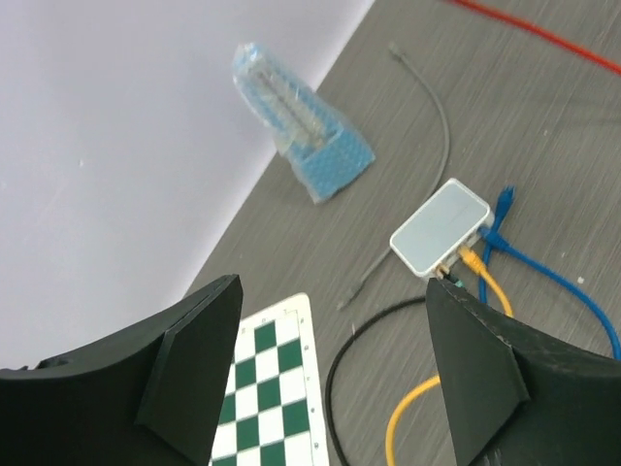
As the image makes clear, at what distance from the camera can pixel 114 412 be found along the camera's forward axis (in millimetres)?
70

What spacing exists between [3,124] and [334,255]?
16.62 inches

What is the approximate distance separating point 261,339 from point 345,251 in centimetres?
16.2

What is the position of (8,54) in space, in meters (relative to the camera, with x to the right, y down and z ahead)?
(-0.342, -0.202, 0.497)

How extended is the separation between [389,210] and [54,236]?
44.7 centimetres

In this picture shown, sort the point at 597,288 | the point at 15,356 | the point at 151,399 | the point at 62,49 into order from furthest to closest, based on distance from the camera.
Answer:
the point at 15,356 → the point at 62,49 → the point at 597,288 → the point at 151,399

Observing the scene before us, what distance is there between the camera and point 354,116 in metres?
0.64

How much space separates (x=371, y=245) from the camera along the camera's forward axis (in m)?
0.52

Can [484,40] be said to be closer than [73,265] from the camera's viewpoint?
Yes

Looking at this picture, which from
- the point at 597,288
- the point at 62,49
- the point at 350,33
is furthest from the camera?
the point at 350,33

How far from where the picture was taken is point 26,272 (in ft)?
1.89

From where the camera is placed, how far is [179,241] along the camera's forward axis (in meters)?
0.69

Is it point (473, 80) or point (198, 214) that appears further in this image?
point (198, 214)

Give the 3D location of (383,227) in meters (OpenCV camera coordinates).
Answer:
(0.092, -0.007, 0.520)

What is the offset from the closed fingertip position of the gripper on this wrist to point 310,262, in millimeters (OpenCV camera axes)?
(-6, 21, 418)

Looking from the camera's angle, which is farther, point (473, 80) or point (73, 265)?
point (73, 265)

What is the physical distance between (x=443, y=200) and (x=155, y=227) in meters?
0.44

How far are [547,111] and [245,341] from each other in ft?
1.55

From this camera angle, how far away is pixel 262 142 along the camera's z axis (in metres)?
0.73

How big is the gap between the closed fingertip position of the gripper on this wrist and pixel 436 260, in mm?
305

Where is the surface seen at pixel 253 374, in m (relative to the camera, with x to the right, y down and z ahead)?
(-0.072, 0.181, 0.544)

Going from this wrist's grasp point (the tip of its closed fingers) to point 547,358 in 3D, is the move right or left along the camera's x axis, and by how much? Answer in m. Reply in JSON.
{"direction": "right", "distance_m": 0.035}

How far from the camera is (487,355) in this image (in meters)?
0.09

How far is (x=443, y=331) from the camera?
0.411ft

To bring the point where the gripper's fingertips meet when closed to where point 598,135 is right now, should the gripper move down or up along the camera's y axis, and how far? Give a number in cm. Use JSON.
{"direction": "up", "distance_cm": 11.8}

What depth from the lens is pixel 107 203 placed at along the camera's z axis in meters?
0.61

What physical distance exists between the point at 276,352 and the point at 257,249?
0.560ft
